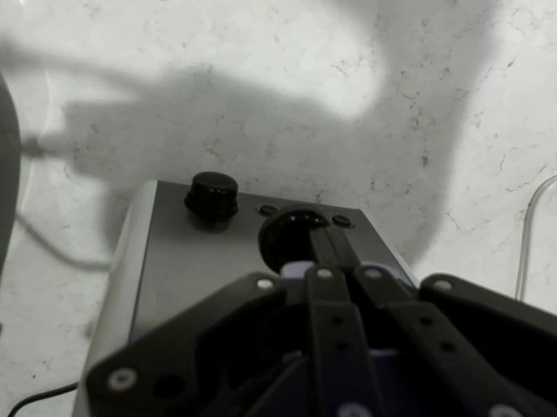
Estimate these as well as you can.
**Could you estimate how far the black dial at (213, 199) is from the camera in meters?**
roughly 0.224 m

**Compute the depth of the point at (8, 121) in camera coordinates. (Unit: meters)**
roughly 0.231 m

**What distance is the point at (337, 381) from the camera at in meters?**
roughly 0.077 m

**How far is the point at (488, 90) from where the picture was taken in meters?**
roughly 0.286 m

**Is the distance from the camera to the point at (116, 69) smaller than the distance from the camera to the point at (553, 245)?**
yep

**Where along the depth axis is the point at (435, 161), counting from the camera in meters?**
roughly 0.305 m

